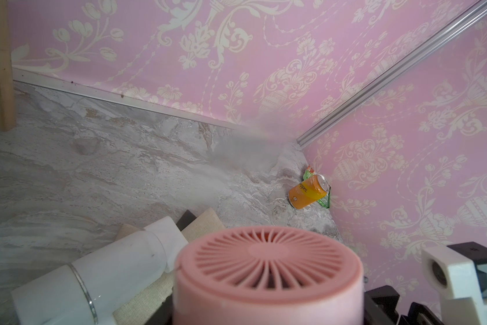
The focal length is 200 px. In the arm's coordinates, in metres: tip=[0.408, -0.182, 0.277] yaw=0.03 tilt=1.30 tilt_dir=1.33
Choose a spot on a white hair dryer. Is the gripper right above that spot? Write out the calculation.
White hair dryer: at (66, 304)
Where the gripper would land: (267, 283)
Error right in the picture ≈ -0.064 m
Error up in the picture ≈ 0.009 m, ignoring height (the point only appears below the landing spot because of the viewpoint)
Picture right, in the arm's axes = (cos(yaw), sin(yaw)) = (cos(0.03), sin(0.03)) = (1.000, 0.030)
Picture up, in the arm's axes = (-sin(yaw), cos(yaw)) = (-0.030, 1.000)
Move = error right * picture right + error up * picture up = -0.064 * (1.000, 0.030) + 0.009 * (-0.030, 1.000) = (-0.064, 0.007) m
Target = tip + move = (0.408, -0.182) + (-0.064, 0.007) = (0.344, -0.175) m
Distance to move = sqrt((-0.064)^2 + 0.007^2) = 0.064 m
Lined up (within 0.02 m)? 0.064 >= 0.02, so no
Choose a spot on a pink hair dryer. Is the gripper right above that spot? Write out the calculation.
Pink hair dryer: at (282, 268)
Where the gripper would land: (267, 283)
Error right in the picture ≈ -0.018 m, ignoring height (the point only appears right of the landing spot because of the viewpoint)
Error up in the picture ≈ -0.003 m
Picture right, in the arm's axes = (cos(yaw), sin(yaw)) = (cos(0.03), sin(0.03)) = (1.000, 0.030)
Picture up, in the arm's axes = (-sin(yaw), cos(yaw)) = (-0.030, 1.000)
Move = error right * picture right + error up * picture up = -0.018 * (1.000, 0.030) + (-0.003) * (-0.030, 1.000) = (-0.018, -0.004) m
Target = tip + move = (0.408, -0.182) + (-0.018, -0.004) = (0.390, -0.186) m
Distance to move = sqrt((-0.018)^2 + (-0.004)^2) = 0.018 m
Lined up (within 0.02 m)? 0.018 < 0.02, so yes
